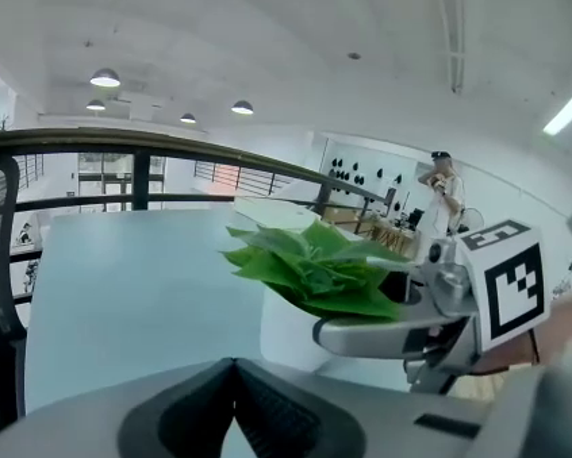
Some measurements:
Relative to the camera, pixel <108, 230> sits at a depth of 0.377 meters.
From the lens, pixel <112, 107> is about 4.277 meters away.
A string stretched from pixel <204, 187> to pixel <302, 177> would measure 6.503 meters.
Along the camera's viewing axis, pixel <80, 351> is 0.112 meters out.
